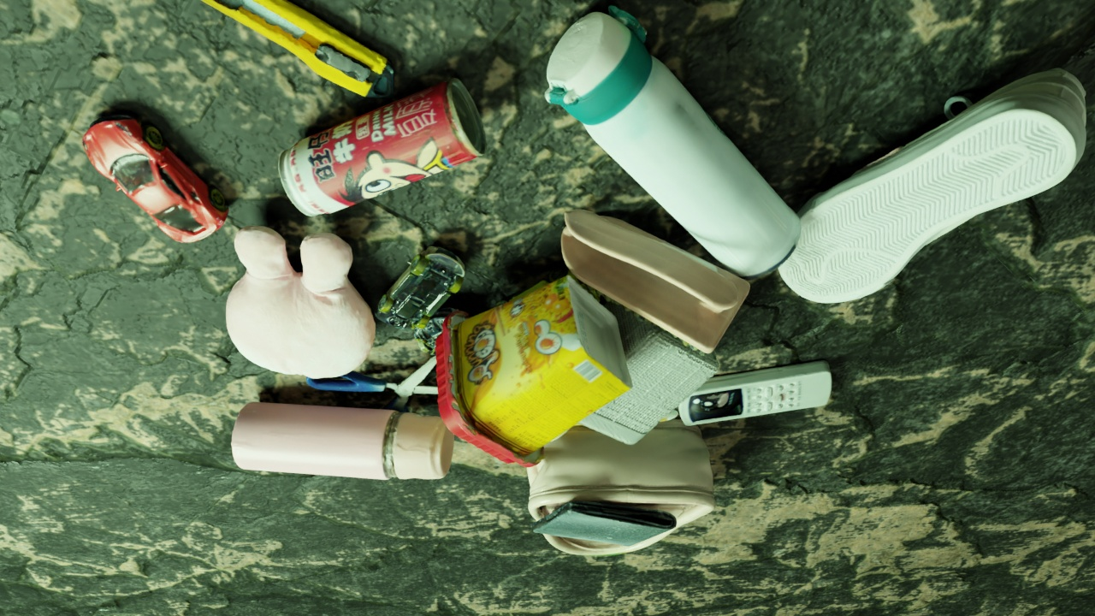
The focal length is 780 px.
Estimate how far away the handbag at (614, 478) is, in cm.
87.2
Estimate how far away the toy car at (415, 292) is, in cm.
63.9
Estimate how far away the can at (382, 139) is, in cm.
53.1
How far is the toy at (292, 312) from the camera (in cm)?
63.5
